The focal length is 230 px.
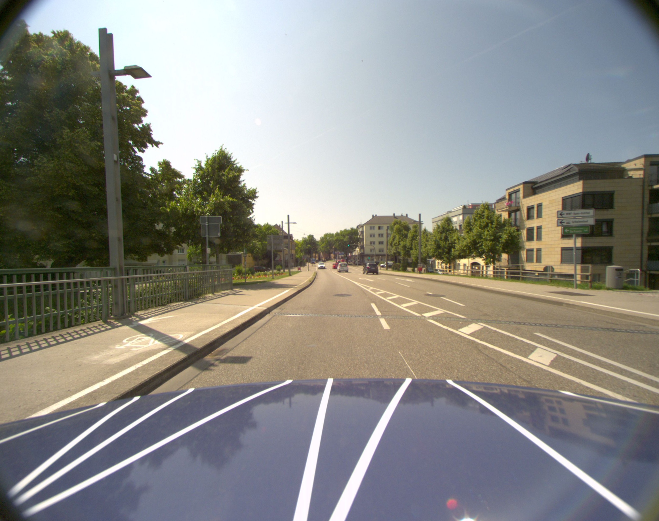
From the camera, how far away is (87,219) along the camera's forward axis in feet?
42.7

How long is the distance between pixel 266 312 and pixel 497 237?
20952 millimetres

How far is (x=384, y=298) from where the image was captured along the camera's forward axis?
10011 millimetres

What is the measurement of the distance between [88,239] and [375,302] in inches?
744

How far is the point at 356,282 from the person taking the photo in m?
18.0

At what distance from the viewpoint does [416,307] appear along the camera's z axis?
314 inches

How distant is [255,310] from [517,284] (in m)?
14.9

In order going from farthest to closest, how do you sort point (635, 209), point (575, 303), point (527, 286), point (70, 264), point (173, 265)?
point (173, 265) > point (635, 209) > point (70, 264) > point (527, 286) > point (575, 303)

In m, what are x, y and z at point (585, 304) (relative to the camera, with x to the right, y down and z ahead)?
(8.37, 1.38, 7.62)

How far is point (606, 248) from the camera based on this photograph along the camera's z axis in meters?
22.7

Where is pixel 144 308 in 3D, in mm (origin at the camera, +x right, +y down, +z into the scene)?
(-5291, 1299, 6584)

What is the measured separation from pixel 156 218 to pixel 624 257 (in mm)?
40270

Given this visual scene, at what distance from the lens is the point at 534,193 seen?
29.6m

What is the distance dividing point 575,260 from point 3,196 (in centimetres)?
4161

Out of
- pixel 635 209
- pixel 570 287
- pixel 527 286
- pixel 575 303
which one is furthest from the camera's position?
pixel 635 209

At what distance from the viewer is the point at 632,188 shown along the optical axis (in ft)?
73.0

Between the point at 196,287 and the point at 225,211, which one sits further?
the point at 225,211

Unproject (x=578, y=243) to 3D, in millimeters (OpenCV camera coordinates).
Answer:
(24582, -1928, 22983)

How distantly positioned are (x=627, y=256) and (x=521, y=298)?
24.9 m

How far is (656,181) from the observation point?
2227cm

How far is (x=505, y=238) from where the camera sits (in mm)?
19090

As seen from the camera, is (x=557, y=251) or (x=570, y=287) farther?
(x=557, y=251)

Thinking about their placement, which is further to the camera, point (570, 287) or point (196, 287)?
point (570, 287)
